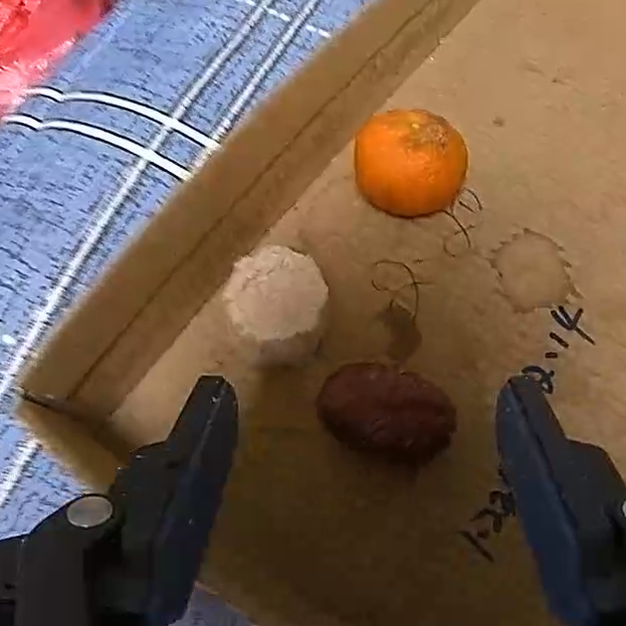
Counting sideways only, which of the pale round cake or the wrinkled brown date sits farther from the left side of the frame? the wrinkled brown date
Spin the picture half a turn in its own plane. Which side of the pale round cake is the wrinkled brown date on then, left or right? left
